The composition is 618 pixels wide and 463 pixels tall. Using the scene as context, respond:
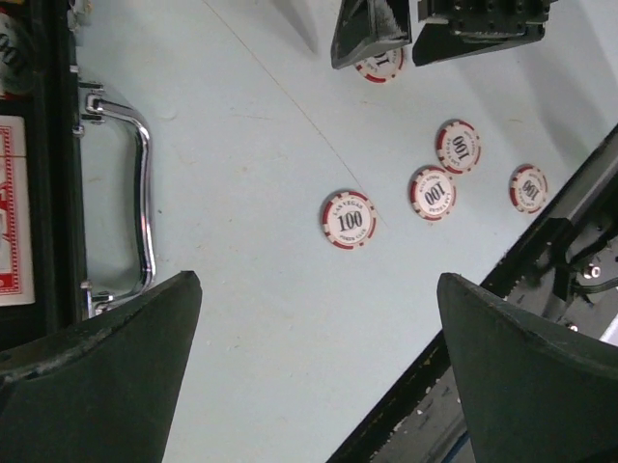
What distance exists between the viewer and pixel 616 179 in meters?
0.372

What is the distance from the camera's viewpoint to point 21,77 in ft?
0.652

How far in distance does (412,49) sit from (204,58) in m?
0.142

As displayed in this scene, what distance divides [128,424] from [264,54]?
22.8cm

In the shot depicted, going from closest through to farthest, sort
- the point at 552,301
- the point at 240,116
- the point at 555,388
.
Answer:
1. the point at 555,388
2. the point at 240,116
3. the point at 552,301

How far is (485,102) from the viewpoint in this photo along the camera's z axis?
0.324 meters

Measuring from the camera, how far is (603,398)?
0.060 meters

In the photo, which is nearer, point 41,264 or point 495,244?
point 41,264

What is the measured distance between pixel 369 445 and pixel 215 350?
0.142m

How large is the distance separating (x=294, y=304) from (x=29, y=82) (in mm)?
191

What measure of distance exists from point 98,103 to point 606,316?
452mm

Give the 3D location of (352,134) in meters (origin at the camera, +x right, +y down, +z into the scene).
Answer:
(0.030, -0.067, 0.286)

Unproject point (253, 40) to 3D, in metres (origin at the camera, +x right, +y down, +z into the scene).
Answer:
(-0.034, -0.119, 0.259)

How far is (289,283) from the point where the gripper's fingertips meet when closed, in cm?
13.1

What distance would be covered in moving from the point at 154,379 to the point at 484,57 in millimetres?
328

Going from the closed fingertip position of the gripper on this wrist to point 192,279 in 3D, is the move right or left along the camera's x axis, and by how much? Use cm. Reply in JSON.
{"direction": "left", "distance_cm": 4.2}

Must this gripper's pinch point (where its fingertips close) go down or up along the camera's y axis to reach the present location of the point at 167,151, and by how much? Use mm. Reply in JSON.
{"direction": "up", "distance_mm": 65}

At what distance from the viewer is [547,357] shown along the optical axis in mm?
76

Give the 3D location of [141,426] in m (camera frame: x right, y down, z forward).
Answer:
(-0.041, 0.048, 0.103)

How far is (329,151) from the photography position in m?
0.282

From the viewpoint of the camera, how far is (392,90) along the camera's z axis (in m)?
0.295

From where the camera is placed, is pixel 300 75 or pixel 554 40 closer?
pixel 300 75

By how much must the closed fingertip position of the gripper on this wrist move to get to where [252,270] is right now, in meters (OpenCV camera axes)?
(-0.038, 0.007, 0.120)

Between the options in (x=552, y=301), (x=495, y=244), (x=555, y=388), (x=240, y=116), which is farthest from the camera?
(x=552, y=301)

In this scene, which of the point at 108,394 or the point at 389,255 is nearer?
the point at 108,394

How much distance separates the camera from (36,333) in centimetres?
20.7

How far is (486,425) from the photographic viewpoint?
105mm
